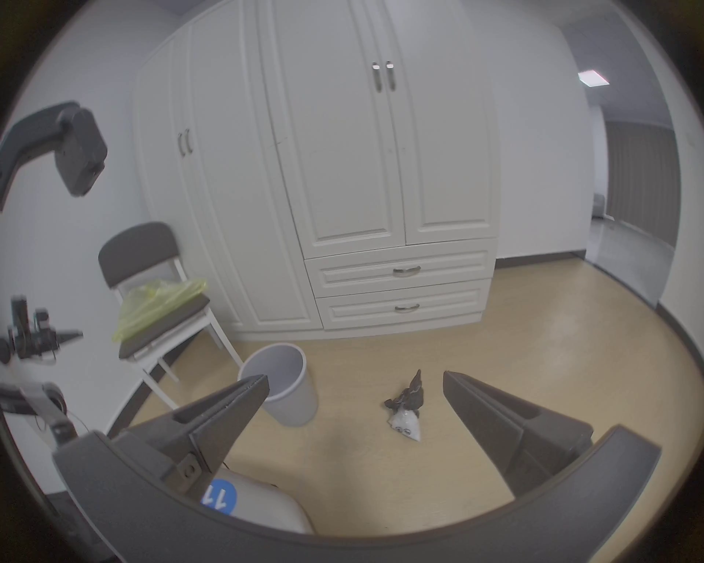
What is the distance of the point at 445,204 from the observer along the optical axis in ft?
1.997

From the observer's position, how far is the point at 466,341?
2.543ft

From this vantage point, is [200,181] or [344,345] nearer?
[200,181]

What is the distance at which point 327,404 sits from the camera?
2.068 ft

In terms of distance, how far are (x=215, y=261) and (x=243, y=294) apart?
20.1 centimetres

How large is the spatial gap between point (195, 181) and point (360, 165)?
671mm

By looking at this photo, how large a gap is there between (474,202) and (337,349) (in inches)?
33.65

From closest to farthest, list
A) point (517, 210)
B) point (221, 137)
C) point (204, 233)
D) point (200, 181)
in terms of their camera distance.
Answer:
point (221, 137)
point (200, 181)
point (204, 233)
point (517, 210)

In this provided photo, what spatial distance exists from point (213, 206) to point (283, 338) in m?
0.726

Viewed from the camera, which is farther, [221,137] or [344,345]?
[344,345]

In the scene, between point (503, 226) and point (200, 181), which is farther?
point (503, 226)

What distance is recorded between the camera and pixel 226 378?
768 millimetres

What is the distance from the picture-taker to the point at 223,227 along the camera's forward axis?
2.224 ft

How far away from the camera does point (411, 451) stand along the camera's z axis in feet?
1.435

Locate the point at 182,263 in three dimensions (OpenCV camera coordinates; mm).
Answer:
(-872, -97, 767)

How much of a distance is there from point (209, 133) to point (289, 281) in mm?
691

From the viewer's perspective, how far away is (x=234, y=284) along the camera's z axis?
31.91 inches

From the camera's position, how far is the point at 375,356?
808 millimetres

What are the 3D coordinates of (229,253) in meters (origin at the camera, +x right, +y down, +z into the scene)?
(-0.533, -0.128, 0.733)

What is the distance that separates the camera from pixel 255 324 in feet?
3.042

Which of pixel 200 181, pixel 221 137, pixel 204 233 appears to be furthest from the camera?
pixel 204 233

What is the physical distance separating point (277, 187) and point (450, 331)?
97.8 centimetres

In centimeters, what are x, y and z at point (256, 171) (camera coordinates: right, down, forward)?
(-34.0, -39.8, 57.6)
